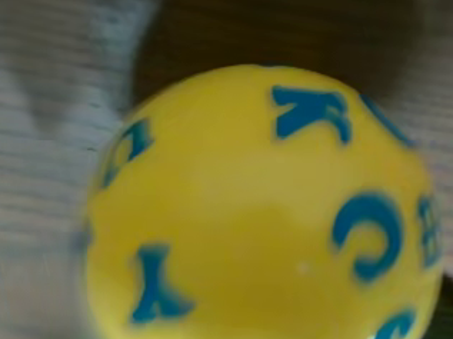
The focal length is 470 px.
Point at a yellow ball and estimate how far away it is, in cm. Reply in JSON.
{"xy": [262, 273], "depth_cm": 6.3}
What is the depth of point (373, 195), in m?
0.066
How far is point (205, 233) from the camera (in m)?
0.064
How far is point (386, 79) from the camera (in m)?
0.104
